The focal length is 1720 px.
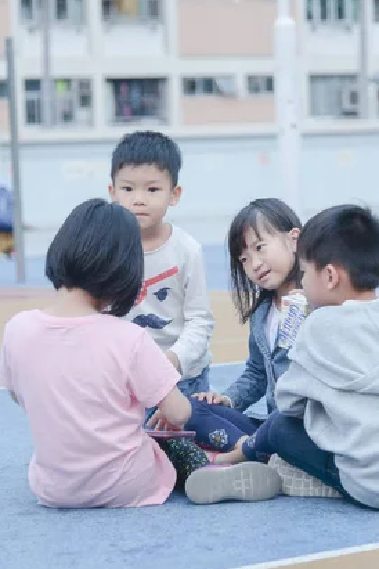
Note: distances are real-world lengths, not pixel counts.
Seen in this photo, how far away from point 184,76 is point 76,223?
42097 mm

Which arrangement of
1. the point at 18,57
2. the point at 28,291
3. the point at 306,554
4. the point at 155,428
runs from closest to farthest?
the point at 306,554
the point at 155,428
the point at 28,291
the point at 18,57

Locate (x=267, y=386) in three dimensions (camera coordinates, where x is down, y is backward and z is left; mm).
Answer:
(376, -6324, -287)

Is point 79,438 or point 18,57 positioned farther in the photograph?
point 18,57

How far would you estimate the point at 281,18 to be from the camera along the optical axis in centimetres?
1994

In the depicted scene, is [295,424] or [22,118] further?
[22,118]

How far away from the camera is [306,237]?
540 cm

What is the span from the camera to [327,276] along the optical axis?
5.38 m

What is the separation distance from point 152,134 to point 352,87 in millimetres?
43300

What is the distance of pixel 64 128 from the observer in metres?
46.1

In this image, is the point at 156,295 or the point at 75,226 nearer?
the point at 75,226

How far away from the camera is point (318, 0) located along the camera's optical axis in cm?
4889

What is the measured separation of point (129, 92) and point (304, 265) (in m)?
41.8

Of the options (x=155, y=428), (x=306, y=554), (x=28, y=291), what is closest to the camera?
(x=306, y=554)

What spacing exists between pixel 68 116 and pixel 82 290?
41.2 meters

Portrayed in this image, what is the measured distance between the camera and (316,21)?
160ft

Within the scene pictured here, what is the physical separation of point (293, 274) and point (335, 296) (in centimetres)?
73

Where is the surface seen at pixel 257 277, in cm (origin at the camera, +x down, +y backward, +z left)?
(-2, -610, -24)

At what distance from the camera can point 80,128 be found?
46587mm

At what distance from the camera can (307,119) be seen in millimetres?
48735

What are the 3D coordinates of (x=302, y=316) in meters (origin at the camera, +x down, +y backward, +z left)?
(0.11, -5.95, -0.39)

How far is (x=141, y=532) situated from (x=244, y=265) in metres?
1.36

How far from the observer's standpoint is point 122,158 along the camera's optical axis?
6431 mm
